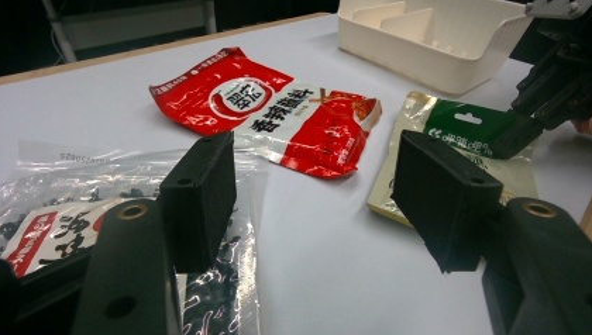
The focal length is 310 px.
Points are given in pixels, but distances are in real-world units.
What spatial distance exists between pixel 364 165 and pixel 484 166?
0.110m

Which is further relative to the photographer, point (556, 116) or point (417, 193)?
point (556, 116)

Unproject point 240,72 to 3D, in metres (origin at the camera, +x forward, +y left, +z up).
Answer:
(0.375, 0.068, 0.117)

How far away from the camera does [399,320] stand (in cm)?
17.4

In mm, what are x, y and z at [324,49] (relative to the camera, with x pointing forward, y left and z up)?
(490, -46, 189)

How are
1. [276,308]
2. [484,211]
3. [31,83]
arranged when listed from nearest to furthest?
[484,211], [276,308], [31,83]

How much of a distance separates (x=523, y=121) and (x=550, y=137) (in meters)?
0.097

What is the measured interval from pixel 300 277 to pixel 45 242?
0.147 m

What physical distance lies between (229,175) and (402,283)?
0.145 meters

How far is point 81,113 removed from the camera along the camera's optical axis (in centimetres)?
31.1

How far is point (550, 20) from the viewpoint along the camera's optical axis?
26.9 cm

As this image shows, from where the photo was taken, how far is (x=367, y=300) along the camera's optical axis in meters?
0.181

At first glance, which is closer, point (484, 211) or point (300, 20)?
point (484, 211)

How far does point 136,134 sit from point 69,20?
1.549 meters

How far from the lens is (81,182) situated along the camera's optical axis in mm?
218

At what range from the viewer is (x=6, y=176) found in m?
0.235

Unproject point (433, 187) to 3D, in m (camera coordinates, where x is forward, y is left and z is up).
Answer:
(0.088, -0.040, -0.006)

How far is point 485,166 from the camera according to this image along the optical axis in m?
0.278

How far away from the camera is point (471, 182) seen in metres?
0.075

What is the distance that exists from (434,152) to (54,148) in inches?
11.05

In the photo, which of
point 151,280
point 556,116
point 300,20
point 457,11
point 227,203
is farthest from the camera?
point 300,20

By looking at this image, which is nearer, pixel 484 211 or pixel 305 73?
pixel 484 211

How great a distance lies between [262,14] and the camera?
8.401 feet
